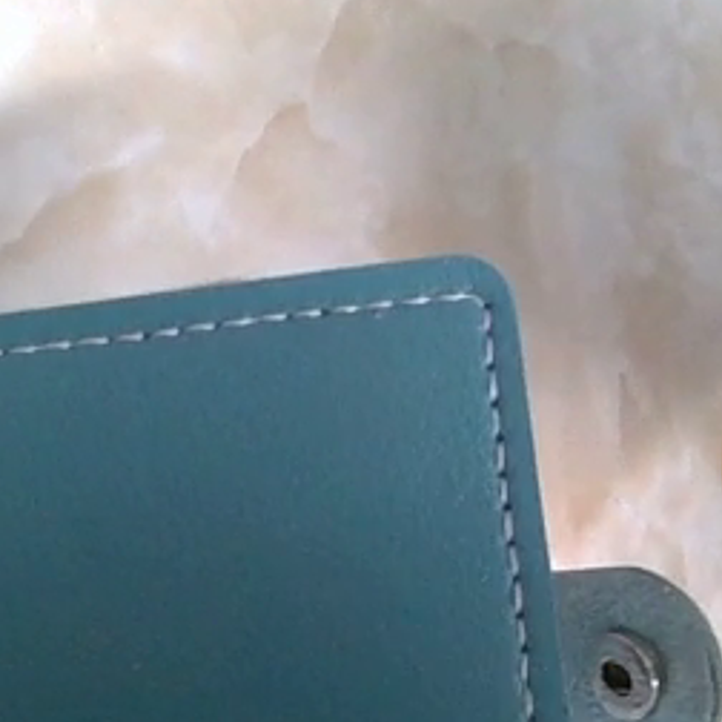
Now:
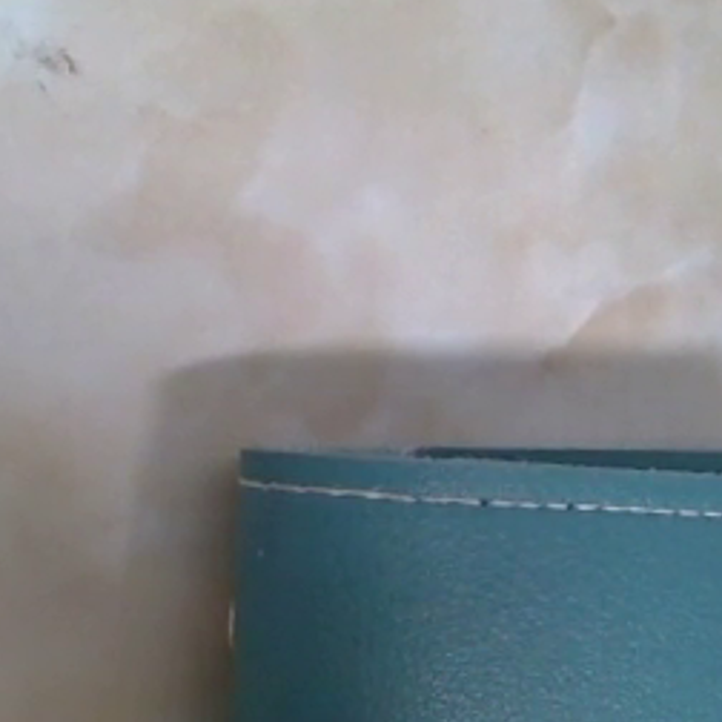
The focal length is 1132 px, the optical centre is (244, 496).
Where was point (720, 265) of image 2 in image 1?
[174, 145]
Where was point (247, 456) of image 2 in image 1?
out of view
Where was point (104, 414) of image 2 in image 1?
out of view
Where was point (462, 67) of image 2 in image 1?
out of view
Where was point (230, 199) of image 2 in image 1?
out of view
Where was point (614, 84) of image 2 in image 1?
out of view
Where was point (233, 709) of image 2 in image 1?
out of view
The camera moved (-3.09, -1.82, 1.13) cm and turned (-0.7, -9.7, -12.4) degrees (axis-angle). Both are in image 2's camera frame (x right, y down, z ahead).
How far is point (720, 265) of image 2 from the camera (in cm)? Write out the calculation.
In image 1: (174, 145)
Lens distortion: small
Corrected for the turn = (174, 145) rotated by (0.7, 9.7, 12.4) degrees = (445, 140)
Parallax in x = 445 − 720 = -275 px
Pixels from centre = 445 − 244 = 201 px
Depth = (focal length × move right − pixels from centre × move ahead) / parallax = (1132 × (-3.09) − 201 × 1.13) / (-275) = (-3497.88 − 227.13) / (-275) = -3725.01 / (-275) = 13.5 cm
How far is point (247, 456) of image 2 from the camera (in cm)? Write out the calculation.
In image 1: out of view, so can't triangulate
Depth by eye ≈ 9.1 cm
